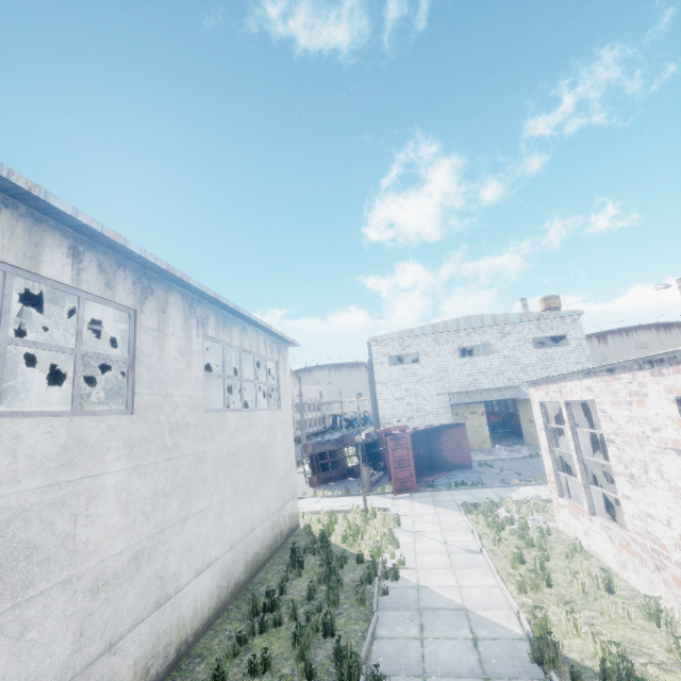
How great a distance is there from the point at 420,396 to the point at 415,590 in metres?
23.3

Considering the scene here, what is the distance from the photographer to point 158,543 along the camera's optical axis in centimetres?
667

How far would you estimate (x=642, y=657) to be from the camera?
5.82 metres

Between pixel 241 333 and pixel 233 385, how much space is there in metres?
5.49

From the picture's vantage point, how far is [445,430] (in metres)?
23.8

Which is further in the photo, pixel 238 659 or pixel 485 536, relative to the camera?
pixel 485 536

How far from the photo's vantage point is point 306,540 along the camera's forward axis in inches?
508

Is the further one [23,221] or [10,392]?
[10,392]

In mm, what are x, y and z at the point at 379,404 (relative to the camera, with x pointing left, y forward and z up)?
(-3632, 31844, -6020)

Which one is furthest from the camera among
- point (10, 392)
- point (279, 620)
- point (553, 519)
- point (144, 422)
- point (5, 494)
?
point (10, 392)

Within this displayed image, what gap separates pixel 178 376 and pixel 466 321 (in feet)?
92.8

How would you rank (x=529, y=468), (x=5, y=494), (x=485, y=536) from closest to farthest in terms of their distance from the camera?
(x=5, y=494), (x=485, y=536), (x=529, y=468)

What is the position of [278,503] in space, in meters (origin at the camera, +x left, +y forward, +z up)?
(2.31, 12.65, -6.07)

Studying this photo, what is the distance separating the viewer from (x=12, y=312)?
10859mm

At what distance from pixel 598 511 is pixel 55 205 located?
45.7ft

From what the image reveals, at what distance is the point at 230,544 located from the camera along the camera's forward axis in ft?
30.0

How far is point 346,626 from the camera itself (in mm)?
7465

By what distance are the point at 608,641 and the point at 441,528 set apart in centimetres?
738

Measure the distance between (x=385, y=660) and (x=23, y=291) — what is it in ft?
38.8

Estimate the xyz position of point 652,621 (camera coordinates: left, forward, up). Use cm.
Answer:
(-610, 665, -550)

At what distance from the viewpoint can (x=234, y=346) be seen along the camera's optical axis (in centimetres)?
1102

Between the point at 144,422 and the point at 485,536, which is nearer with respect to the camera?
the point at 144,422

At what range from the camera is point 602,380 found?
801 cm
